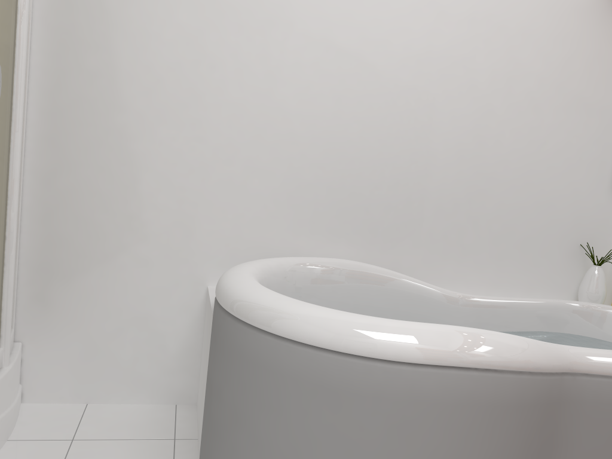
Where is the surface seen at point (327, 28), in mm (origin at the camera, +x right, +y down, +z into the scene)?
(82, -780, 2055)

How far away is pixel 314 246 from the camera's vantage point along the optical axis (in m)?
2.15

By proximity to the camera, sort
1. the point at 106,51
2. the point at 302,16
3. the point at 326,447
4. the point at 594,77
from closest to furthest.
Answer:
the point at 326,447 < the point at 106,51 < the point at 302,16 < the point at 594,77

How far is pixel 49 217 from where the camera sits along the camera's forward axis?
192 cm

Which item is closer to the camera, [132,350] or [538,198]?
[132,350]

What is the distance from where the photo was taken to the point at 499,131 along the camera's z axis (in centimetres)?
227

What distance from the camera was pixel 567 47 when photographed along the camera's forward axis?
7.52 feet

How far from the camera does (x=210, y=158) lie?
2021mm

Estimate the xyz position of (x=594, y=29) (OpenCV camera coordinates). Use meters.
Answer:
(1.26, -0.87, 2.31)

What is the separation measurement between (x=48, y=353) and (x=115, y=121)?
899 mm

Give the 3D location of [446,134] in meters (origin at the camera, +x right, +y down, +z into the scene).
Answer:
(0.59, -0.40, 2.22)

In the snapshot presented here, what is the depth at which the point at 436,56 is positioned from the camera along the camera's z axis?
7.11 ft

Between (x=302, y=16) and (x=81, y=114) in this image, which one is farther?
(x=302, y=16)

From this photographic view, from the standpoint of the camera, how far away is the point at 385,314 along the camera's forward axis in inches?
81.3

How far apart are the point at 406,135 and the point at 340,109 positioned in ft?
0.98

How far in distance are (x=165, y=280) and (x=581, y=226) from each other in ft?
6.07

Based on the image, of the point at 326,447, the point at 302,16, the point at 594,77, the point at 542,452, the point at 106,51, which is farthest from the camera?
the point at 594,77

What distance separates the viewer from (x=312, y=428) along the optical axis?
1219 millimetres

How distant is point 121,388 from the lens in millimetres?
2059

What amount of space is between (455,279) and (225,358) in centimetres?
126

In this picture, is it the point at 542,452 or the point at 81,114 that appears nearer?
the point at 542,452

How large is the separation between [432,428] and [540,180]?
1.53 m

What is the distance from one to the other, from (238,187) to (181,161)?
0.23m
